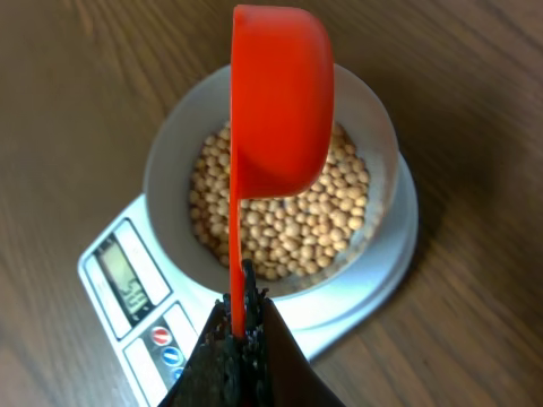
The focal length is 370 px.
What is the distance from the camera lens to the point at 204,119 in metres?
0.20

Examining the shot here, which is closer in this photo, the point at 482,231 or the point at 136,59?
the point at 482,231

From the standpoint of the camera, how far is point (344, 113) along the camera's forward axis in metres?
0.19

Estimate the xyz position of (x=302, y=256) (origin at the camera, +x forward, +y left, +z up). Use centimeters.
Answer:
(18.8, -1.5, -2.6)

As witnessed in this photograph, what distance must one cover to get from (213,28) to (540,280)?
28.5cm

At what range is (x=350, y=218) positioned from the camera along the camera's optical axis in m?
0.19

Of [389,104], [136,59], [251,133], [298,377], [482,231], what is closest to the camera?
[298,377]

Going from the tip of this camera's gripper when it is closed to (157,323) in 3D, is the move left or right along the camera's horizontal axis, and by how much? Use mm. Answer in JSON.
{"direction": "left", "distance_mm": 63}

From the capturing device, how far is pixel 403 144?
0.24 m

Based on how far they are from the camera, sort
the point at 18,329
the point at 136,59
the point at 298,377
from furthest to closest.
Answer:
the point at 136,59 → the point at 18,329 → the point at 298,377

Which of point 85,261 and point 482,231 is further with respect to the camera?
point 85,261

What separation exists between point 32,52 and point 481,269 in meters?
0.45

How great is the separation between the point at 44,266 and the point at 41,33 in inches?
10.28

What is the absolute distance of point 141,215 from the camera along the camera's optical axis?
250 millimetres

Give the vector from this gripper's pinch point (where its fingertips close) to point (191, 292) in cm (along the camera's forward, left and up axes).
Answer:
(13.1, 4.0, -2.1)

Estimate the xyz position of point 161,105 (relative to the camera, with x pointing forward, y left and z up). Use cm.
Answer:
(30.0, 9.3, 8.2)

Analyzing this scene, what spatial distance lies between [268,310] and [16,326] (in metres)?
0.30

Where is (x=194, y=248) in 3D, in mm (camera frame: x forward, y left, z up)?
(192, 41, -24)

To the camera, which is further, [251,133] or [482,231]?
[482,231]

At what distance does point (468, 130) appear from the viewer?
230 mm

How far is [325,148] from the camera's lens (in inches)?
4.24

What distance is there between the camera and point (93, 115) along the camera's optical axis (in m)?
0.32

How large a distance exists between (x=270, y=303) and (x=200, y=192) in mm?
133

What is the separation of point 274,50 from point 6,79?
1.342ft

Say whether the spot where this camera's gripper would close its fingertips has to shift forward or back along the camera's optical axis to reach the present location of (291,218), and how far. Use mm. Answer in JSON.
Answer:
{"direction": "forward", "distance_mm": 100}

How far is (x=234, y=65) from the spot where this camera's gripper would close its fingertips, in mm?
71

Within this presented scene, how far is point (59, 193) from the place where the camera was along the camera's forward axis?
12.05 inches
